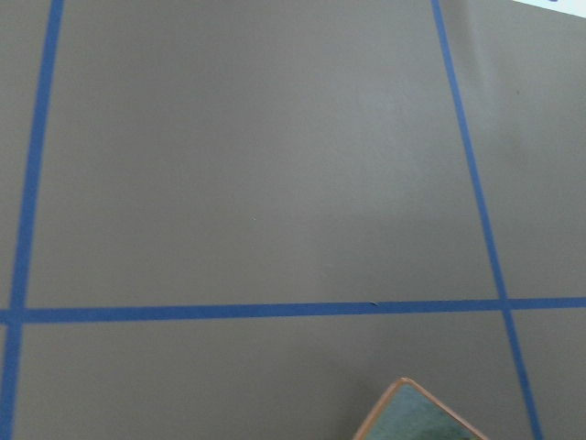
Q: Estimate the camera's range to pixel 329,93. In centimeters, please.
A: 42.2 cm, roughly.
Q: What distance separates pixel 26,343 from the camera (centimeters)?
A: It's about 28.3 cm away.
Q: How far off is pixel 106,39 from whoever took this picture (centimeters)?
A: It's about 37.3 cm away.
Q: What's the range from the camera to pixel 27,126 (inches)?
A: 13.0 in from the camera.
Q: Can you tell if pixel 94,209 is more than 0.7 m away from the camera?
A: no
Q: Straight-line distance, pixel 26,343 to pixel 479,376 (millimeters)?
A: I get 353 mm.
